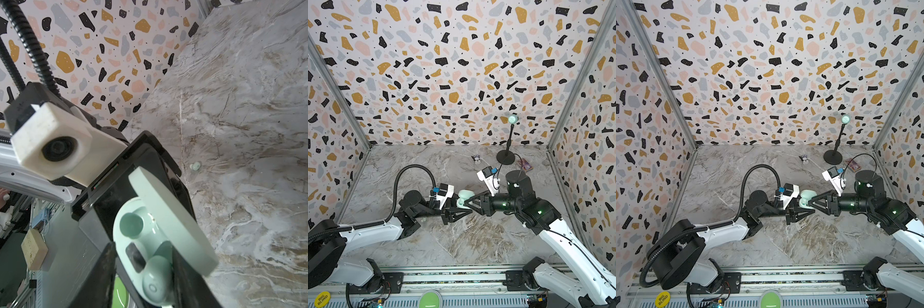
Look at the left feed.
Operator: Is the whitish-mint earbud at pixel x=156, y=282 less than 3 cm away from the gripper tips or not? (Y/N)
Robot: Y.
